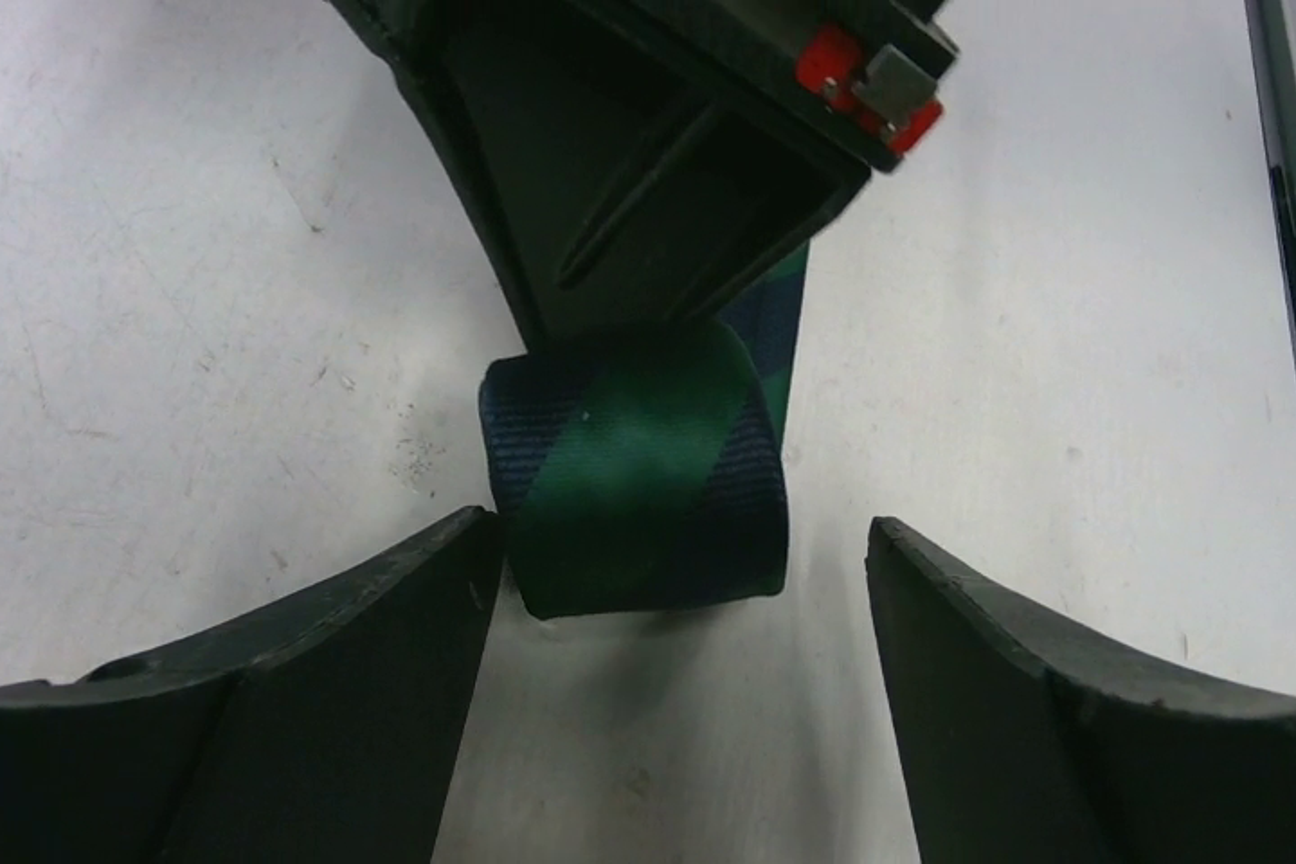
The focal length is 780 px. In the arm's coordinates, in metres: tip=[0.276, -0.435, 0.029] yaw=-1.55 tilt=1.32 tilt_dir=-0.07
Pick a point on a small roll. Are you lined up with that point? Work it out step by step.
Small roll: pixel (639, 472)
Going straight down, the gripper lands at: (678, 529)
Error right in the picture ≈ -0.016 m
Error up in the picture ≈ -0.004 m
Picture right, in the arm's axes = (cos(yaw), sin(yaw)) = (cos(-1.55), sin(-1.55)) = (0.021, -1.000)
Picture up, in the arm's axes = (-sin(yaw), cos(yaw)) = (1.000, 0.021)
Move = error right × picture right + error up × picture up = -0.016 × (0.021, -1.000) + (-0.004) × (1.000, 0.021) = (-0.004, 0.016) m
Goal = tip + move = (0.276, -0.435) + (-0.004, 0.016) = (0.272, -0.419) m
Length of the move = √((-0.004)² + 0.016²) = 0.016 m
Lined up (within 0.02 m)? 0.016 < 0.02, so yes
